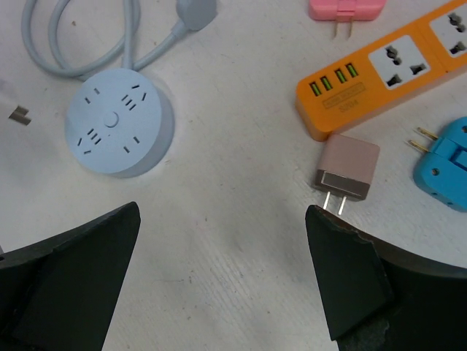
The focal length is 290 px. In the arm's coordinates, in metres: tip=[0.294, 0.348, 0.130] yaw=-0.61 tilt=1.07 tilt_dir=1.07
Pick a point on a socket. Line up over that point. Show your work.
Socket: at (399, 62)
Where the gripper would land: (250, 218)
Gap right in the picture ≈ 0.122 m
Gap up in the picture ≈ 0.119 m
Picture right, in the arm's axes = (cos(yaw), sin(yaw)) = (cos(-0.61), sin(-0.61)) = (0.820, -0.573)
Picture up, in the arm's axes = (-sin(yaw), cos(yaw)) = (0.573, 0.820)
Move = gap right × picture right + gap up × picture up = 0.122 × (0.820, -0.573) + 0.119 × (0.573, 0.820) = (0.168, 0.028) m
Goal = tip + move = (0.294, 0.348) + (0.168, 0.028) = (0.462, 0.376) m
Distance to move = √(0.168² + 0.028²) = 0.170 m
Lined up already (within 0.02 m)? 0.170 ≥ 0.02, so no
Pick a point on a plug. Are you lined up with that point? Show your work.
Plug: at (349, 159)
Where the gripper would land: (250, 218)
Gap right in the picture ≈ 0.082 m
Gap up in the picture ≈ 0.045 m
Picture right, in the arm's axes = (cos(yaw), sin(yaw)) = (cos(-0.61), sin(-0.61)) = (0.820, -0.573)
Picture up, in the arm's axes = (-sin(yaw), cos(yaw)) = (0.573, 0.820)
Move = gap right × picture right + gap up × picture up = 0.082 × (0.820, -0.573) + 0.045 × (0.573, 0.820) = (0.093, -0.010) m
Goal = tip + move = (0.294, 0.348) + (0.093, -0.010) = (0.387, 0.338) m
Distance to move = √(0.093² + (-0.010)²) = 0.094 m
Lined up (within 0.02 m)? 0.094 ≥ 0.02, so no
